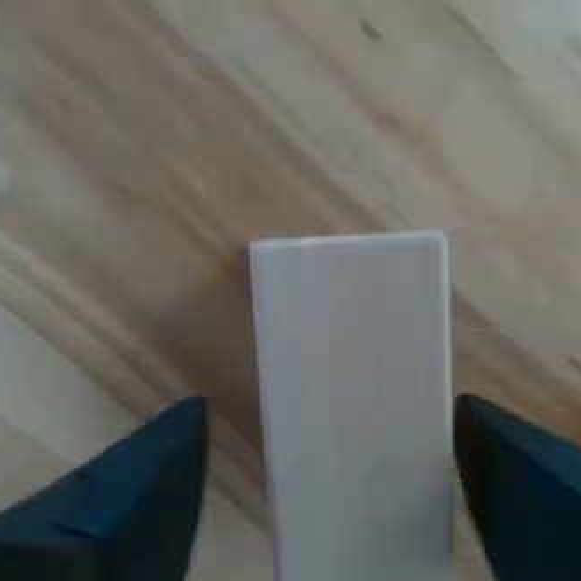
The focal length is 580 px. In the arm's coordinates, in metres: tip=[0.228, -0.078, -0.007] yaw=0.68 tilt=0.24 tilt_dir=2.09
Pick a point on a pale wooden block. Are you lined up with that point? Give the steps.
Pale wooden block: at (348, 355)
Spot straight below the gripper: (339, 418)
Offset right in the image ≈ -0.001 m
Offset up in the image ≈ 0.016 m
Image right, in the arm's axes = (cos(yaw), sin(yaw)) = (cos(0.68), sin(0.68)) = (0.778, 0.629)
Image up, in the arm's axes = (-sin(yaw), cos(yaw)) = (-0.629, 0.778)
Move = offset right × image right + offset up × image up = -0.001 × (0.778, 0.629) + 0.016 × (-0.629, 0.778) = (-0.011, 0.012) m
Goal = tip + move = (0.228, -0.078) + (-0.011, 0.012) = (0.217, -0.066) m
Distance to move = √((-0.011)² + 0.012²) = 0.016 m
Lined up (within 0.02 m)? 0.016 < 0.02, so yes
